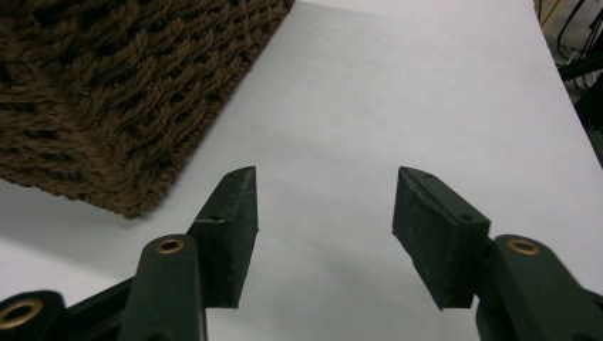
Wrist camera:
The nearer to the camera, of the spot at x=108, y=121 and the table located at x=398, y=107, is the spot at x=108, y=121.
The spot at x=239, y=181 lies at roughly 9cm from the camera.
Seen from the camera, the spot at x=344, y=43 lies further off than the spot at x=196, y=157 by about 8cm.
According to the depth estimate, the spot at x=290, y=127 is 18cm from the camera.
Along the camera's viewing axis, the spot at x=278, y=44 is 24cm out.
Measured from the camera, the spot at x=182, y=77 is 14cm away.
